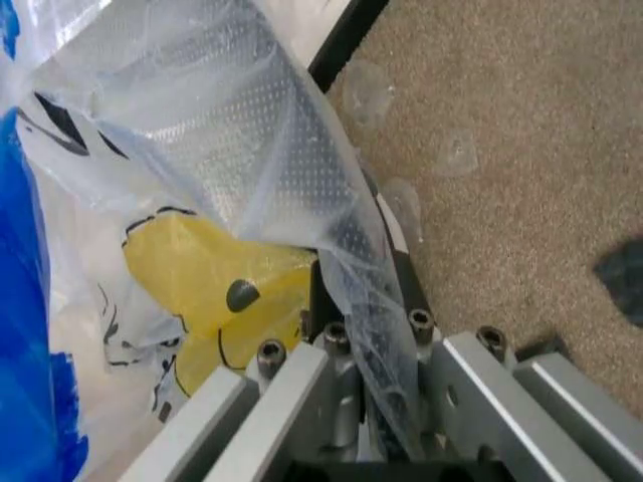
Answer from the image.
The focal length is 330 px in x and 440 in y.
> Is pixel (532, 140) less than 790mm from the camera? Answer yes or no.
Yes
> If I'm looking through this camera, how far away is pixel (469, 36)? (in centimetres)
About 38.4cm
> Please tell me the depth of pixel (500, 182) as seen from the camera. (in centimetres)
About 35.8cm
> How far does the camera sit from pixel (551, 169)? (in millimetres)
About 329mm
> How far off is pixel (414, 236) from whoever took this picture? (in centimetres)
About 41.5cm
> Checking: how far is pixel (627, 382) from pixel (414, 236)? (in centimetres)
About 22.1cm
